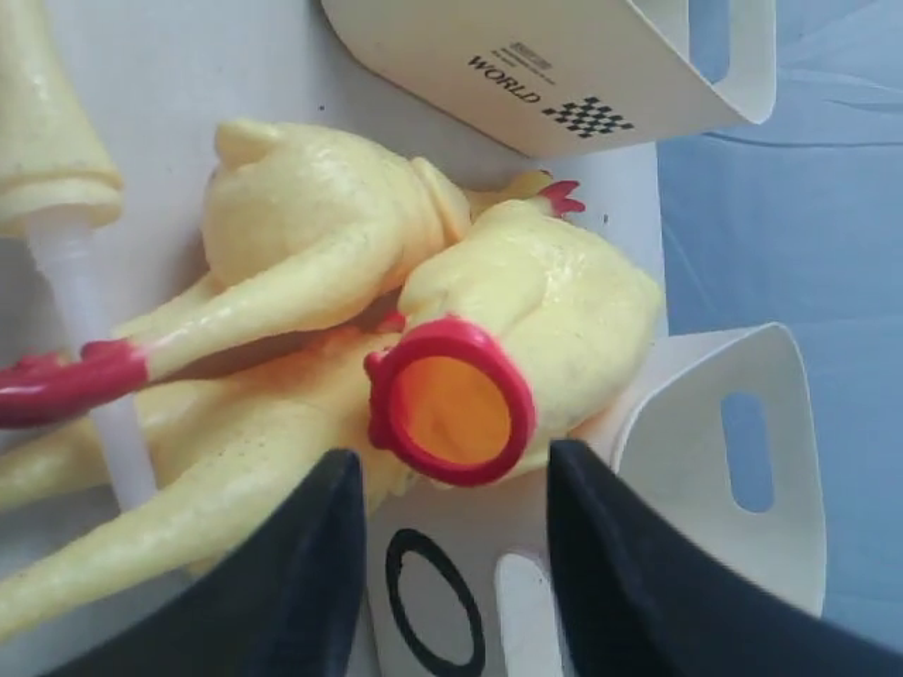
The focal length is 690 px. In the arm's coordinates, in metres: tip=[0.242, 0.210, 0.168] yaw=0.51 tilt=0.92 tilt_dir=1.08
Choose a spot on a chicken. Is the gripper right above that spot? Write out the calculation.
Chicken: pixel (531, 318)
Where the gripper would land: (133, 445)
Gap right in the picture ≈ 0.079 m
Gap up in the picture ≈ 0.038 m
Picture right, in the arm's axes = (cos(yaw), sin(yaw)) = (cos(0.51), sin(0.51)) = (0.873, 0.488)
Picture up, in the arm's axes = (-sin(yaw), cos(yaw)) = (-0.488, 0.873)
Move = gap right × picture right + gap up × picture up = 0.079 × (0.873, 0.488) + 0.038 × (-0.488, 0.873) = (0.050, 0.072) m
Target = tip + move = (0.242, 0.210) + (0.050, 0.072) = (0.292, 0.282) m
Distance to move = √(0.050² + 0.072²) = 0.088 m
Lined up (within 0.02 m)? 0.088 ≥ 0.02, so no
